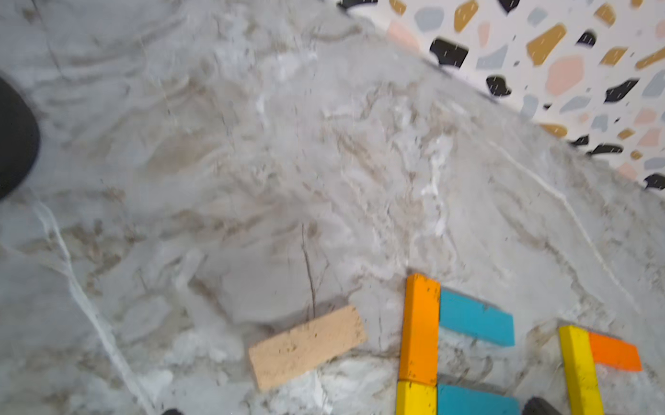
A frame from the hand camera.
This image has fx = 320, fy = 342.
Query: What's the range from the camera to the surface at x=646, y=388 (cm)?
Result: 36.3 cm
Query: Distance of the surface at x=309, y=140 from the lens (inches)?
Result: 12.9 in
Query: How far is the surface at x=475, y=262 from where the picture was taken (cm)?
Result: 34.2 cm
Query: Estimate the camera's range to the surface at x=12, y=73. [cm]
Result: 24.9 cm
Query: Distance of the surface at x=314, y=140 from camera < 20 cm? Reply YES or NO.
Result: NO
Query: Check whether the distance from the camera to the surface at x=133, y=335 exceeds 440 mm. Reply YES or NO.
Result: NO
